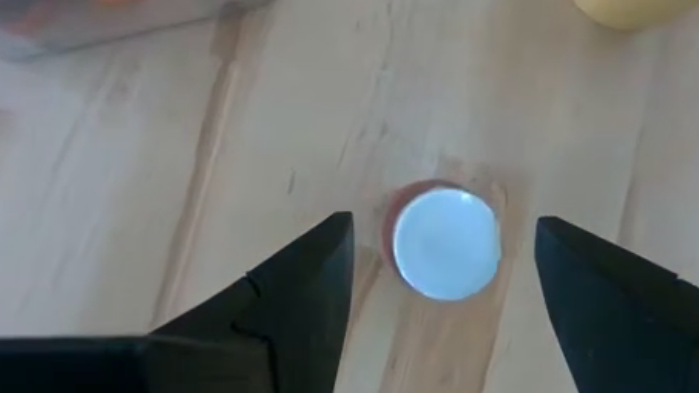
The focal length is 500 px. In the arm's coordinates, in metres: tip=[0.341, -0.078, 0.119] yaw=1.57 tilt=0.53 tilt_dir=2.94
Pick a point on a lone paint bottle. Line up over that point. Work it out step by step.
Lone paint bottle: pixel (445, 241)
Where the gripper would land: (437, 235)
Offset right in the picture ≈ 0.002 m
Offset up in the picture ≈ -0.002 m
Picture right, in the arm's axes = (cos(yaw), sin(yaw)) = (cos(1.57), sin(1.57)) = (0.001, 1.000)
Picture up, in the arm's axes = (-sin(yaw), cos(yaw)) = (-1.000, 0.001)
Move = offset right × picture right + offset up × picture up = 0.002 × (0.001, 1.000) + (-0.002) × (-1.000, 0.001) = (0.002, 0.002) m
Goal = tip + move = (0.341, -0.078) + (0.002, 0.002) = (0.343, -0.076) m
Length of the move = √(0.002² + 0.002²) = 0.003 m
Already lined up (within 0.02 m)? 0.003 < 0.02, so yes
